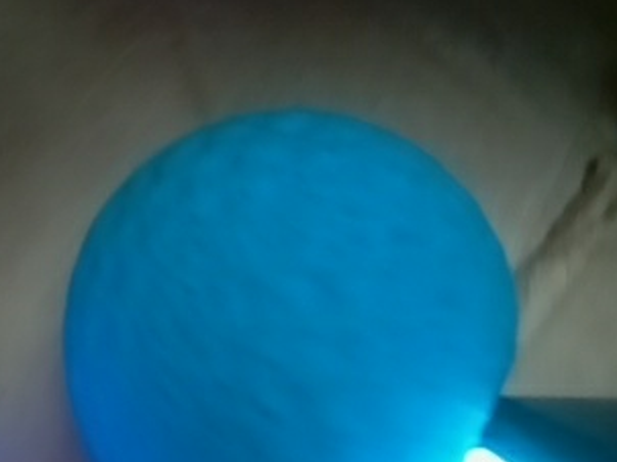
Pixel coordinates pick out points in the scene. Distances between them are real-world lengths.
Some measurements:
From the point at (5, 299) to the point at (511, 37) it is 0.079 m.
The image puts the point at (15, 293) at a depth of 0.080 m.
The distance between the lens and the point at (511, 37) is 0.103 m.
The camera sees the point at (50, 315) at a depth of 0.081 m.
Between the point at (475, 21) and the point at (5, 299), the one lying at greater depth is the point at (475, 21).
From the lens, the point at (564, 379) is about 0.096 m away.
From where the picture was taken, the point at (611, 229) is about 0.102 m away.
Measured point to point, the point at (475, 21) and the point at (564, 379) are 0.050 m apart.
